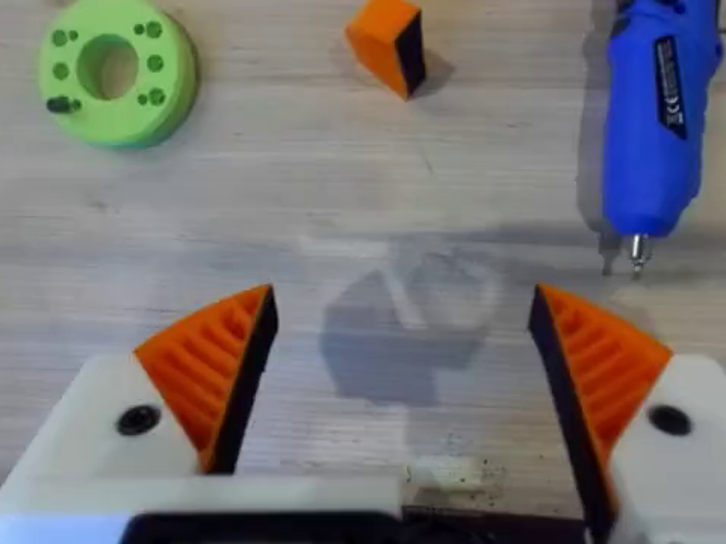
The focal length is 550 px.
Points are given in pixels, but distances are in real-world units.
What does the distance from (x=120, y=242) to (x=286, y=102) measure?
134 millimetres

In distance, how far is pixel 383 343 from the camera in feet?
1.08

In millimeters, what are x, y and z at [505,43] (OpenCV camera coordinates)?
(82, -131, 310)

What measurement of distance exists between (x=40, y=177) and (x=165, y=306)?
114 mm

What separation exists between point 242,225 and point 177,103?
79 mm

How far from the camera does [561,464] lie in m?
0.32

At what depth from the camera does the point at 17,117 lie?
1.168ft

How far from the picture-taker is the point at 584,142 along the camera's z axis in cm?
30.6

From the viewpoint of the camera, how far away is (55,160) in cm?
35.4

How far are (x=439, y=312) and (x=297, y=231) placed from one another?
9.7 cm

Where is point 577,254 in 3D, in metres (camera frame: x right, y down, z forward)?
(0.122, -0.010, 0.310)

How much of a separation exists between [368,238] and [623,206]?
14.0 centimetres

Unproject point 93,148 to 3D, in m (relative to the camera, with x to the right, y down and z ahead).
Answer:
(-0.166, -0.076, 0.349)

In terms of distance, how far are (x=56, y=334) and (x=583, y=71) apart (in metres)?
0.35

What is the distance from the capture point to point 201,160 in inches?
13.37

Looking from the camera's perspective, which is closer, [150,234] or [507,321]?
[507,321]

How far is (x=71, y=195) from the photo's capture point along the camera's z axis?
0.35 meters

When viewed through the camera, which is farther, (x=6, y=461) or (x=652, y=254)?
(x=6, y=461)

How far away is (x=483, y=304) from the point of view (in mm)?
319

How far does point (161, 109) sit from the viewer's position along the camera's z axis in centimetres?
32.0

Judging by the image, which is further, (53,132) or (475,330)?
(53,132)
